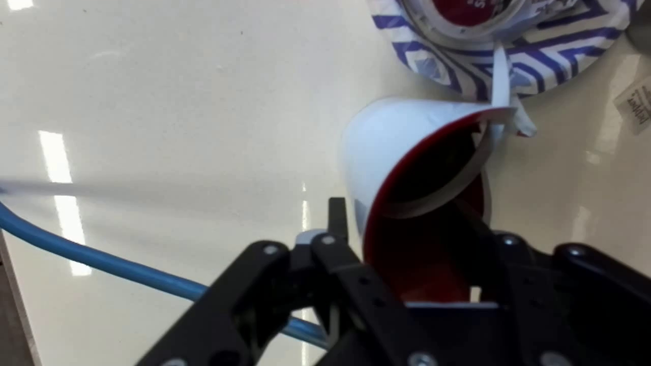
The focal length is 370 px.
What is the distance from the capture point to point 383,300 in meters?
0.089

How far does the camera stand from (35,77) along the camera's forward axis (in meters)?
0.194

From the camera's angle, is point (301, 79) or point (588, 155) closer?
point (301, 79)

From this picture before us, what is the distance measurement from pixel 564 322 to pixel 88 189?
0.235m

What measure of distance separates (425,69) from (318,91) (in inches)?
2.48

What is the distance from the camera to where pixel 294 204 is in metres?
0.237

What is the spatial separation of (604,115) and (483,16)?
14.6 centimetres

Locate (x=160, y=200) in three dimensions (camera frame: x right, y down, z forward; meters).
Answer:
(-0.100, 0.009, 0.224)

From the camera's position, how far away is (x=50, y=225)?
0.722 feet

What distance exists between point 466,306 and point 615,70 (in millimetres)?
230

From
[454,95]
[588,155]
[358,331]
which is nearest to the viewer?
[358,331]

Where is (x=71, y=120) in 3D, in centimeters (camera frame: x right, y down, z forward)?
(-13.9, -3.5, 20.3)

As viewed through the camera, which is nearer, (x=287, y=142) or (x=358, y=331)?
(x=358, y=331)

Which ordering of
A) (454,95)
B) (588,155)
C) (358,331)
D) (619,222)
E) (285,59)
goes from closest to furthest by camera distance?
(358,331)
(285,59)
(454,95)
(588,155)
(619,222)

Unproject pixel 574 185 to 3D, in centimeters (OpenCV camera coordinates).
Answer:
(17.3, 0.1, 26.3)

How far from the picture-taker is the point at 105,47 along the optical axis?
0.634 feet

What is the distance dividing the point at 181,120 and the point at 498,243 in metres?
0.173

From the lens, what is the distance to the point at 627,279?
0.105 m

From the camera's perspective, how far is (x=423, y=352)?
7.1 centimetres

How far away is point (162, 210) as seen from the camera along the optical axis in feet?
0.741

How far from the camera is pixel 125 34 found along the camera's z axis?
193 mm

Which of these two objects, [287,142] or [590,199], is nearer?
[287,142]

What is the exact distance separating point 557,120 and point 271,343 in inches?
9.80
